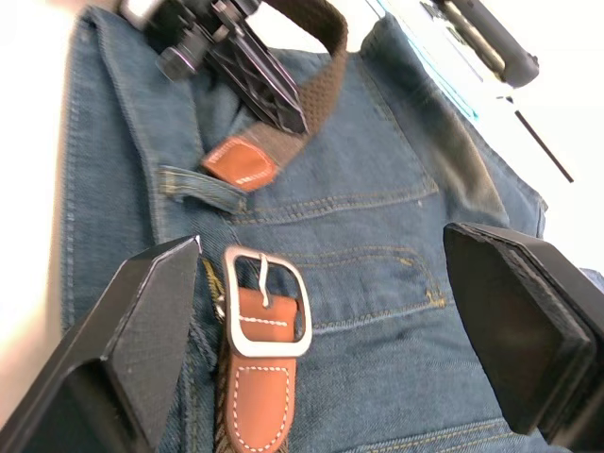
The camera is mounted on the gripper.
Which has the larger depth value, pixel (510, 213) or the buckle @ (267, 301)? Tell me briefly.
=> Probably pixel (510, 213).
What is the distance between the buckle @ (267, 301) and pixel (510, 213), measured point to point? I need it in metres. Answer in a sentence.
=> That's roughly 0.315 metres.
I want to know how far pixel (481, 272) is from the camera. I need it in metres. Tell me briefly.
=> 0.080 metres from the camera.
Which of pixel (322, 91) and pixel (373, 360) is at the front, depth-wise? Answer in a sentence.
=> Pixel (373, 360) is nearer the lens.
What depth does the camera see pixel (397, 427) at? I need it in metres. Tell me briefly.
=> 0.171 metres from the camera.
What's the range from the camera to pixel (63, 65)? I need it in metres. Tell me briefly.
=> 0.192 metres or so.
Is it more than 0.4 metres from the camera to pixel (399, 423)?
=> no
